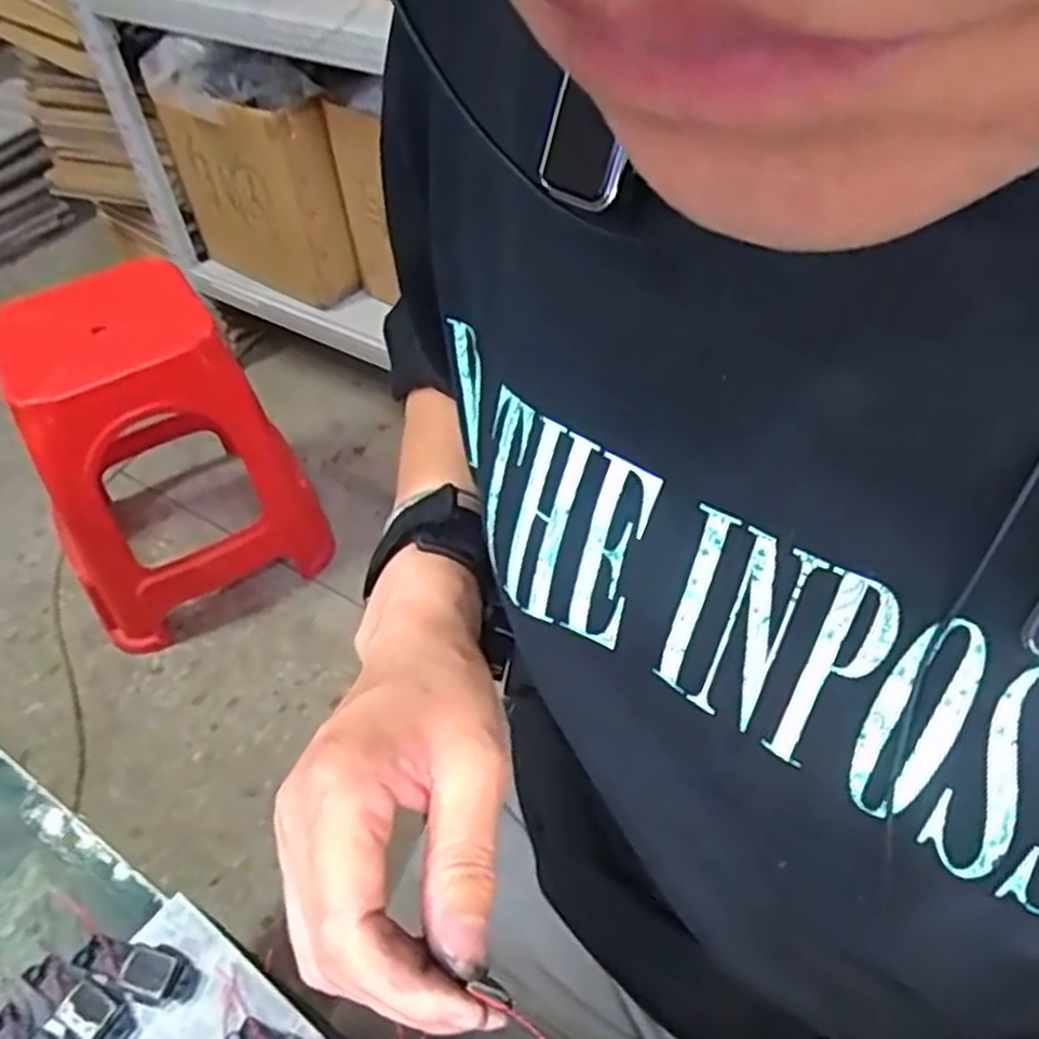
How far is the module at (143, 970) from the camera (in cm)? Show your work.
Edges: (72, 958), (198, 983)
True span ≈ 4.1 cm
Apparent span = √((198 − 72)² + (983 − 958)²) = 128 px
Focal length ≈ 860 px
Distance = focal length × true span / apparent span = 860 × 4.1 / 128 = 27.5 cm
